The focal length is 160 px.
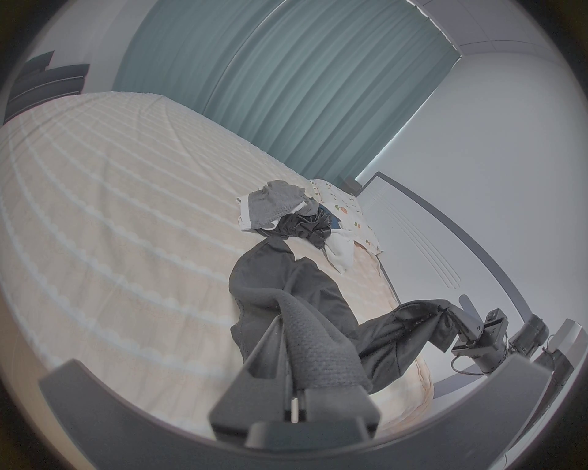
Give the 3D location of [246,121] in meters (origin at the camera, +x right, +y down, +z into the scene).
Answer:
(-0.460, -1.101, 1.300)

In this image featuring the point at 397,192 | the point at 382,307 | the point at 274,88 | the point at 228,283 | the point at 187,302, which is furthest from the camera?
the point at 274,88

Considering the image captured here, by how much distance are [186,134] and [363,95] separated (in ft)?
5.043

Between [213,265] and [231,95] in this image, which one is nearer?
[213,265]

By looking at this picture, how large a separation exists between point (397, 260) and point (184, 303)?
89.6 centimetres

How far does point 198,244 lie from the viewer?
0.923 feet

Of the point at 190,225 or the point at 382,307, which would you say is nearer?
the point at 190,225

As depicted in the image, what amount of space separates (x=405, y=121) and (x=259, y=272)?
6.475ft

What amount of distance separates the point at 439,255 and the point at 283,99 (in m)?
1.655

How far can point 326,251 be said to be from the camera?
550 millimetres

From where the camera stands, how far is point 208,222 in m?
0.336

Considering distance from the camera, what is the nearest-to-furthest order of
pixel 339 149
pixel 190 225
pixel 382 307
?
pixel 190 225, pixel 382 307, pixel 339 149

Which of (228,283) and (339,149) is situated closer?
(228,283)

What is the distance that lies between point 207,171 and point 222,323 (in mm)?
468

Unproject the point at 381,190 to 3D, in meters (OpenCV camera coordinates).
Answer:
(0.683, -0.348, 1.111)

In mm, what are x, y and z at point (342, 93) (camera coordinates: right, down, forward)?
(452, -1313, 1126)

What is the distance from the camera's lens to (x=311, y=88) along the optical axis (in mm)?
1117

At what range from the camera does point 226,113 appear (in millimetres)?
1244

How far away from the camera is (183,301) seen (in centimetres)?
19.6

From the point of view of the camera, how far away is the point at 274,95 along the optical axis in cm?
115.9

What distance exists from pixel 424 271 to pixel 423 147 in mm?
992

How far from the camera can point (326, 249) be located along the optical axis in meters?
0.548

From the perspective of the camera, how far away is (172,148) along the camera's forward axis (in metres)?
0.432
